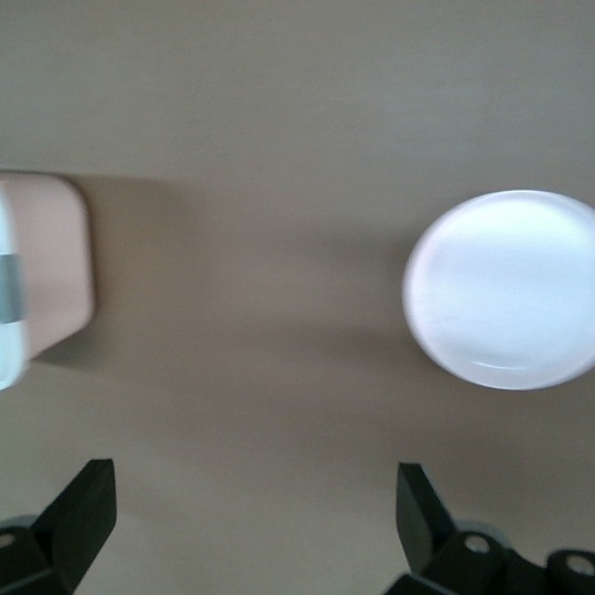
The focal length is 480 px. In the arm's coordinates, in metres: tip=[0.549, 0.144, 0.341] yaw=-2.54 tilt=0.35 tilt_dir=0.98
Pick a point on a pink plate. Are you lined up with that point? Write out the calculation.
Pink plate: pixel (522, 288)
Spot straight below the gripper: (388, 279)
Gap right in the image ≈ 0.123 m
Gap up in the image ≈ -0.001 m
Image right, in the arm's axes = (cos(yaw), sin(yaw)) = (cos(-2.54), sin(-2.54)) = (-0.824, -0.566)
Image up, in the arm's axes = (-sin(yaw), cos(yaw)) = (0.566, -0.824)
Move = gap right × image right + gap up × image up = 0.123 × (-0.824, -0.566) + (-0.001) × (0.566, -0.824) = (-0.102, -0.069) m
Target = tip + move = (0.549, 0.144) + (-0.102, -0.069) = (0.447, 0.075) m
Length of the move = √((-0.102)² + (-0.069)²) = 0.123 m
Lined up (within 0.02 m)? 0.123 ≥ 0.02, so no
